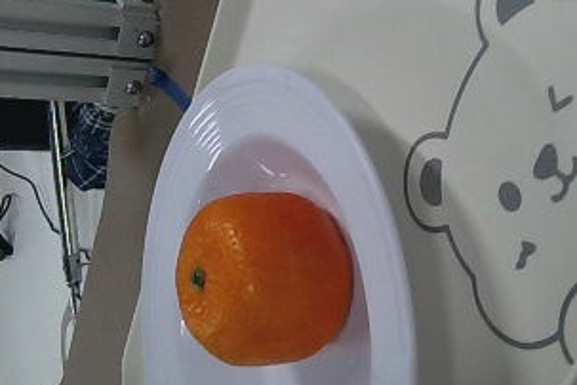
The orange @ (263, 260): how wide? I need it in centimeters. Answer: 7.1
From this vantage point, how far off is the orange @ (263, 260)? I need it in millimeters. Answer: 329
